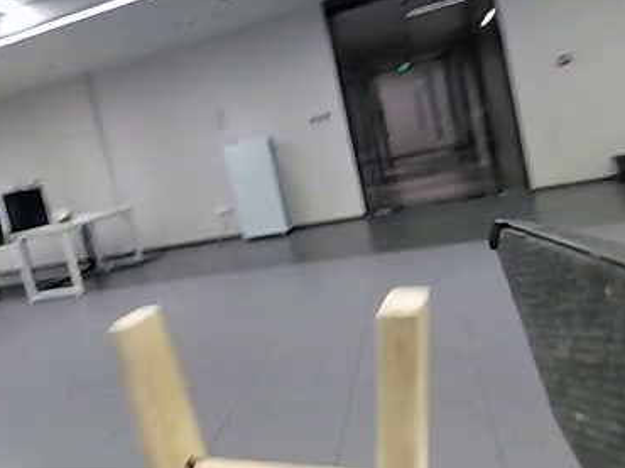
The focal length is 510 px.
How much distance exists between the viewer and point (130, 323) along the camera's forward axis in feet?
0.839

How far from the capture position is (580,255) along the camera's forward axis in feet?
0.273

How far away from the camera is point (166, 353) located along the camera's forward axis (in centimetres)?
26.7

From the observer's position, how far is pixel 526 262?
9.7 cm

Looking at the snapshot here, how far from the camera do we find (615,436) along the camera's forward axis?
0.264ft
